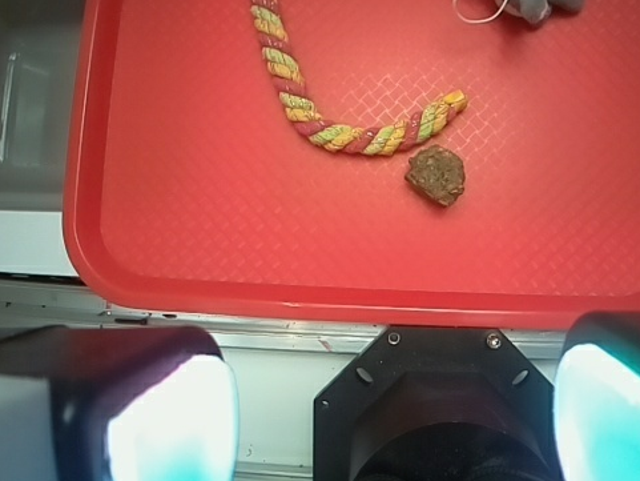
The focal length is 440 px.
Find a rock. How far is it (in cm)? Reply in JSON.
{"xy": [437, 173], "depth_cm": 26.1}
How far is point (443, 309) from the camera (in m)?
0.267
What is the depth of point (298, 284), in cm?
28.6
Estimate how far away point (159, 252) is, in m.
0.295
